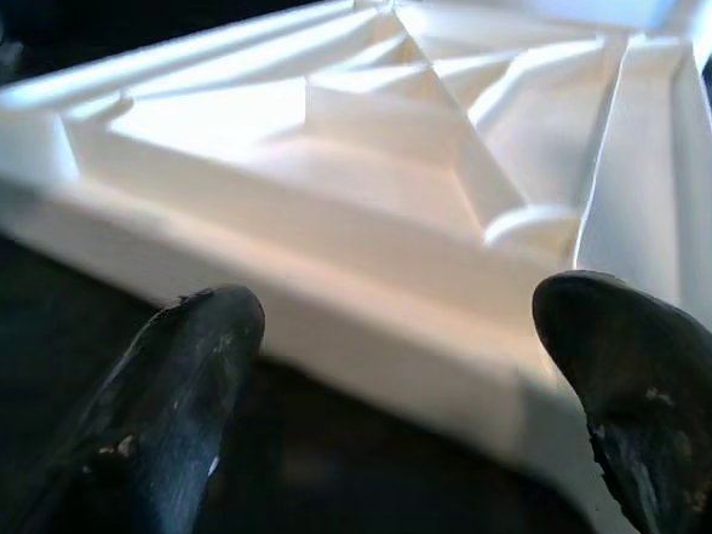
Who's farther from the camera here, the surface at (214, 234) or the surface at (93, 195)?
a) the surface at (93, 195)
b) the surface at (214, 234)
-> a
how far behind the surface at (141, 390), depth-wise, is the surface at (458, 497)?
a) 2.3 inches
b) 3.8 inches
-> a
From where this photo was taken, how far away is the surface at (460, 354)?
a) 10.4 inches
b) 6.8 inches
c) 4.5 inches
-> c
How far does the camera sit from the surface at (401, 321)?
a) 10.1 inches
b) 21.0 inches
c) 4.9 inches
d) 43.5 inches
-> c
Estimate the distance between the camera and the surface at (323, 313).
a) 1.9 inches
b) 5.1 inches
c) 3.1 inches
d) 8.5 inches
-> b
